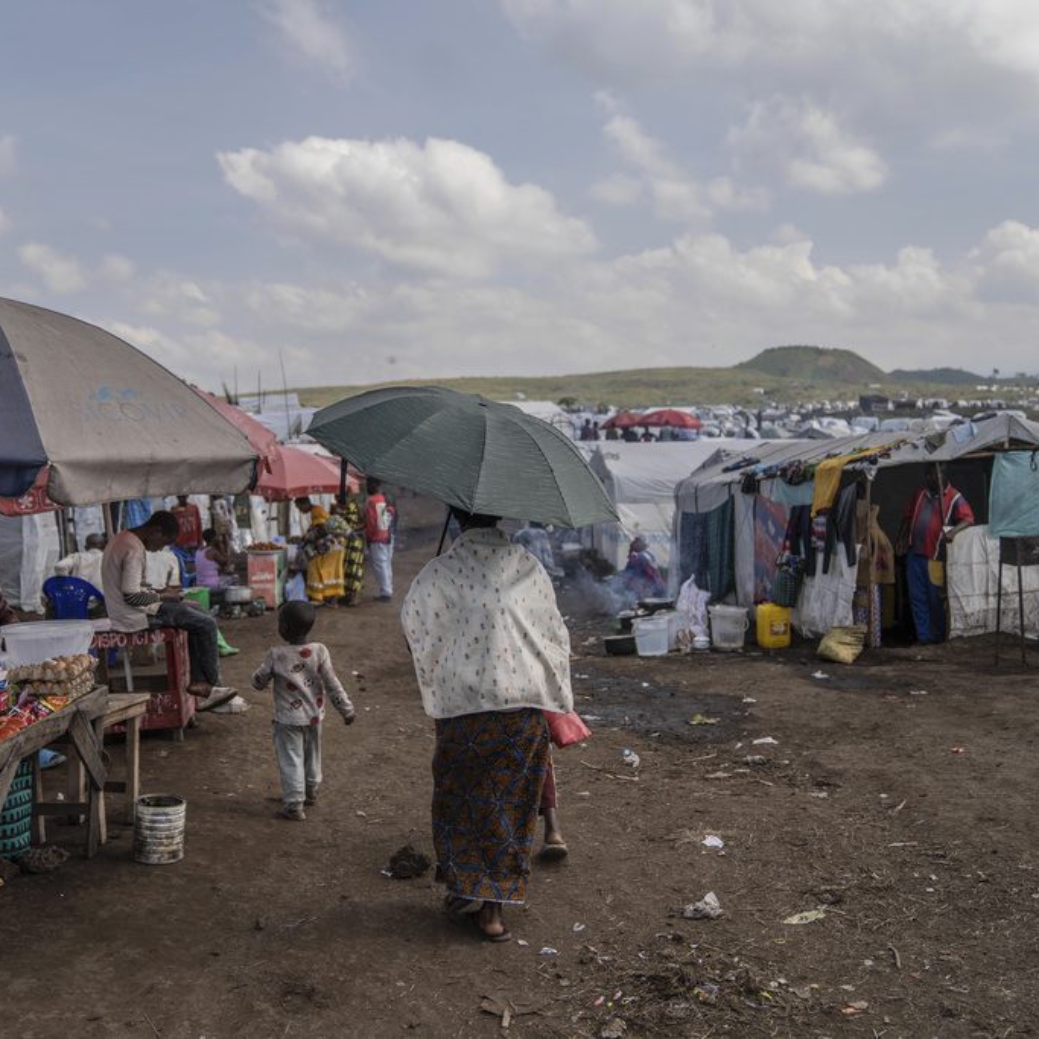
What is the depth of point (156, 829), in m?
5.406
